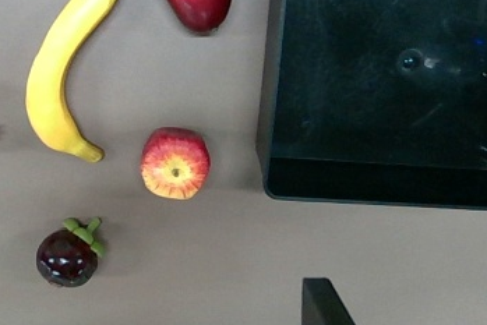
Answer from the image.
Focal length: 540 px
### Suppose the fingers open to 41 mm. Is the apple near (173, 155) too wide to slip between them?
Yes

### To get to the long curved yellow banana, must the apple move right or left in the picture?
left

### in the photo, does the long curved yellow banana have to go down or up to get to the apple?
down

